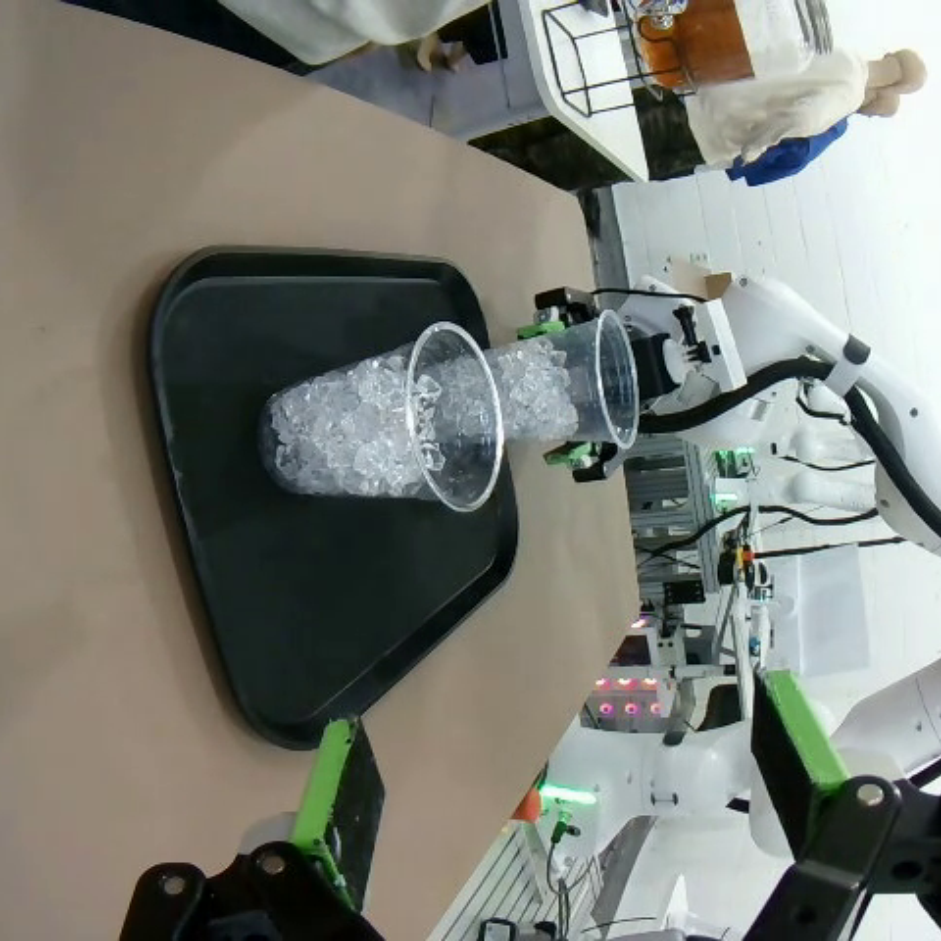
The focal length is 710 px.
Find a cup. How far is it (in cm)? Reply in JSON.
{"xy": [404, 422], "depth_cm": 32.1}
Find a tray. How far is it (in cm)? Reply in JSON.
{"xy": [332, 593], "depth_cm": 40.3}
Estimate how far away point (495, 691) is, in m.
0.582
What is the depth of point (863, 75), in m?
1.779
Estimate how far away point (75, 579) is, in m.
0.244
